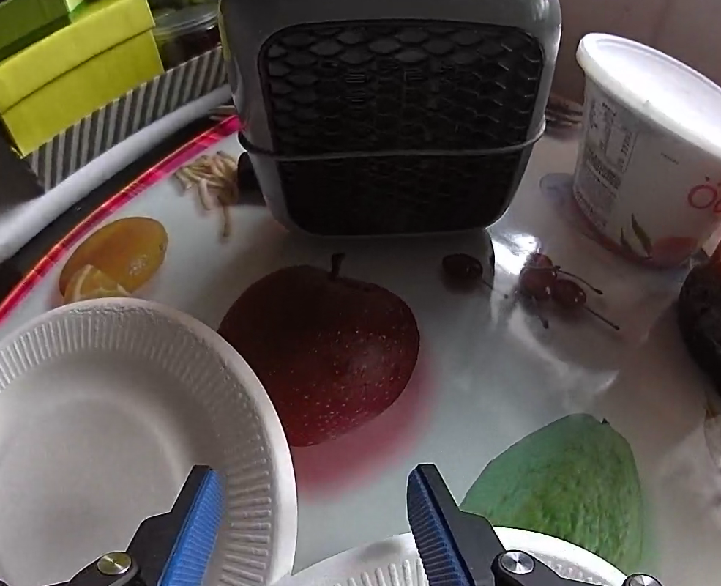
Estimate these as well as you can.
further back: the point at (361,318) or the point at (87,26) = the point at (87,26)
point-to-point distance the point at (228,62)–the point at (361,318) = 11 cm
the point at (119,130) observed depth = 30 cm
